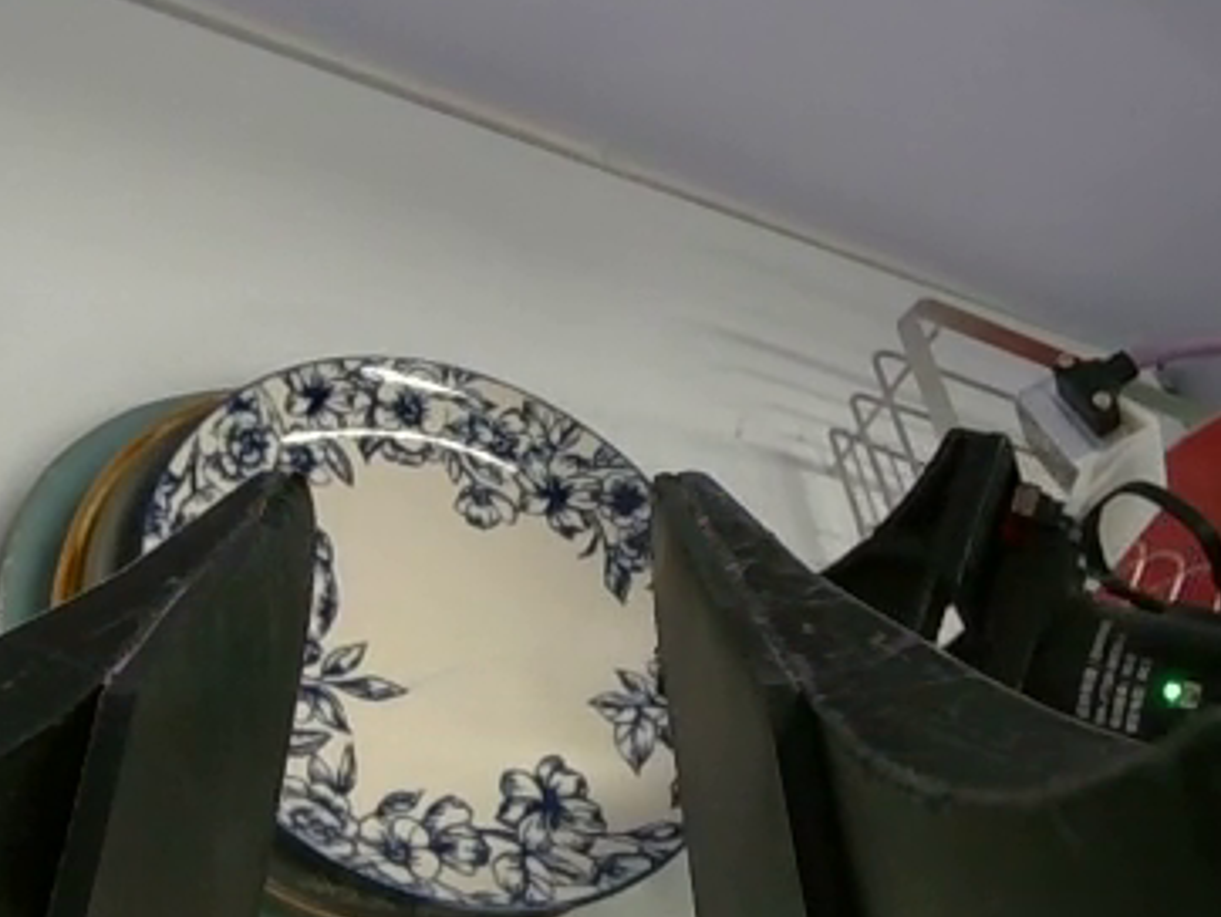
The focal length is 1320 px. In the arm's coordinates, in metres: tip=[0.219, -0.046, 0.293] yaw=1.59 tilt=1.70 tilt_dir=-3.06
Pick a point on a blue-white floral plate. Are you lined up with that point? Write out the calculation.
Blue-white floral plate: pixel (477, 766)
Where the gripper would land if lowered vertically: below the image
Offset right in the image ≈ 0.120 m
Offset up in the image ≈ 0.124 m
Image right, in the arm's axes = (cos(yaw), sin(yaw)) = (cos(1.59), sin(1.59)) = (-0.019, 1.000)
Image up, in the arm's axes = (-sin(yaw), cos(yaw)) = (-1.000, -0.019)
Move = offset right · image right + offset up · image up = 0.120 · (-0.019, 1.000) + 0.124 · (-1.000, -0.019) = (-0.126, 0.118) m
New position = tip + move = (0.219, -0.046) + (-0.126, 0.118) = (0.093, 0.072) m
Distance to move = √((-0.126)² + 0.118²) = 0.173 m
Lined up (within 0.02 m)? 0.173 ≥ 0.02, so no
